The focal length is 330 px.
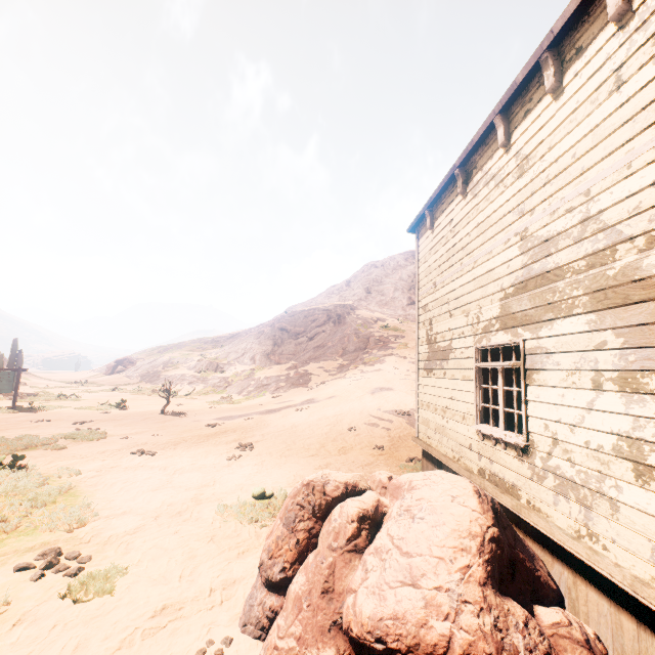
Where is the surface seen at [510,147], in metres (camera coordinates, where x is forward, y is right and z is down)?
(5.31, 2.96, -2.91)

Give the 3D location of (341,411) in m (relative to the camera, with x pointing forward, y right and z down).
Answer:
(15.29, 0.65, 3.94)

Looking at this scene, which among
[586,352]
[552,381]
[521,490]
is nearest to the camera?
[586,352]

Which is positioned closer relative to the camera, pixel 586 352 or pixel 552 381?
pixel 586 352

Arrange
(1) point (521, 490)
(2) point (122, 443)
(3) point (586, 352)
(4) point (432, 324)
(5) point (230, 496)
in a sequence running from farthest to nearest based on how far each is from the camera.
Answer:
1. (2) point (122, 443)
2. (4) point (432, 324)
3. (5) point (230, 496)
4. (1) point (521, 490)
5. (3) point (586, 352)

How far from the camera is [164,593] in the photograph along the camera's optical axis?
13.4 ft

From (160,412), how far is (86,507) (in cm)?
1206

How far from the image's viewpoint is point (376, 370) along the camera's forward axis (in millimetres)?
21938

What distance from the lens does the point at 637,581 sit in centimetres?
293

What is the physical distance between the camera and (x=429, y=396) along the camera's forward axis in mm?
8344

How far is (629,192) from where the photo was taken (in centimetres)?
325

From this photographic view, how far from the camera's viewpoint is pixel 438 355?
7.85m

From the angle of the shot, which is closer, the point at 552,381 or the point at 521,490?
the point at 552,381

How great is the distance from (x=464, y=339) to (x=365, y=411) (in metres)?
9.35

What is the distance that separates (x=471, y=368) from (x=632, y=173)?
381cm

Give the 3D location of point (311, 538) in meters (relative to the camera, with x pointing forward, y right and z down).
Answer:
(3.57, -0.17, 2.31)

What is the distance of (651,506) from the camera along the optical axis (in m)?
2.93

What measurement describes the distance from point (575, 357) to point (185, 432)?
13.2 metres

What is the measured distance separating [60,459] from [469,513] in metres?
10.9

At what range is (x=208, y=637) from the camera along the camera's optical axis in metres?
3.45

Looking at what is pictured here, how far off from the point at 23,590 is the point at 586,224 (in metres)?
8.07

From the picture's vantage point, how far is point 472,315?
6.29m

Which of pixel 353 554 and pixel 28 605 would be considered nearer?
pixel 353 554
